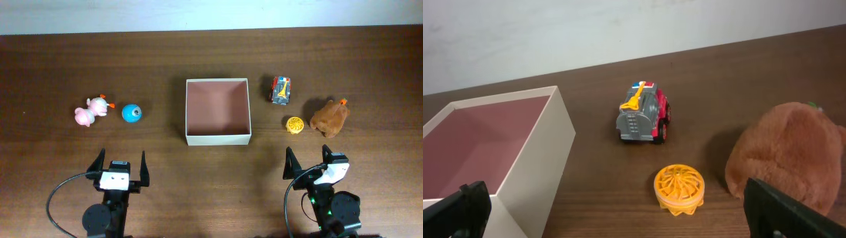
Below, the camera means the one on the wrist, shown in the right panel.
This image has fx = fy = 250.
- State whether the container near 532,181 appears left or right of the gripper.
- Left
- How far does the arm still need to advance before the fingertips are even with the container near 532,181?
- 139 mm
